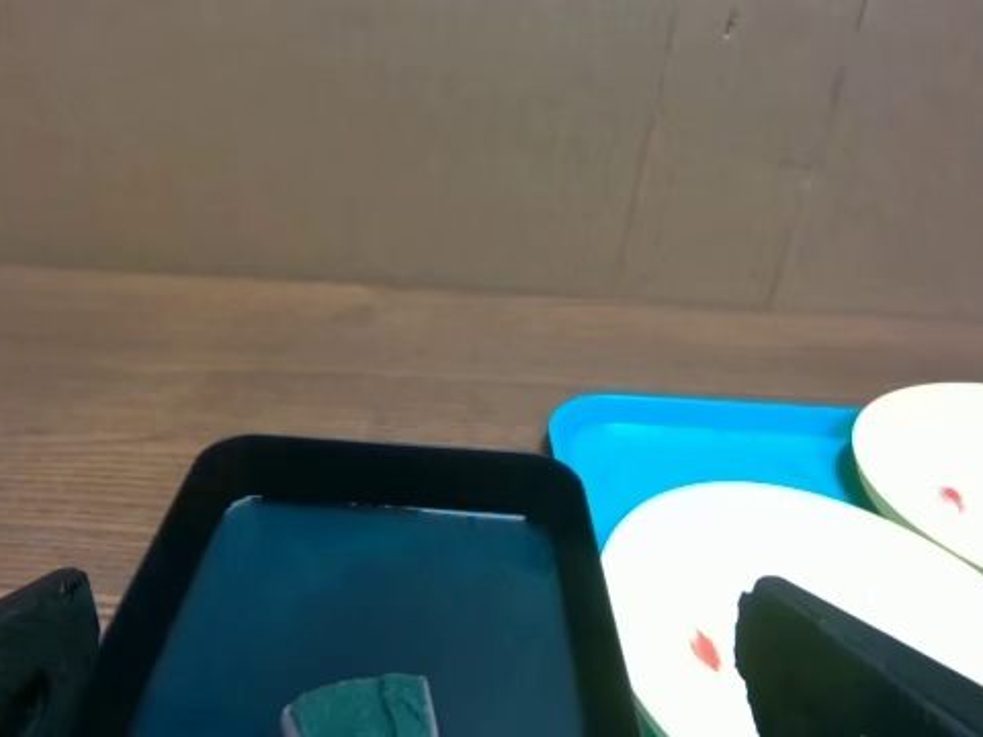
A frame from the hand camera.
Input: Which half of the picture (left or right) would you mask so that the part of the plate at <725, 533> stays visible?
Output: Left
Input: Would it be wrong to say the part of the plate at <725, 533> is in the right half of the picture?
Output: No
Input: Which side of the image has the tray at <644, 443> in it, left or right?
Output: Right
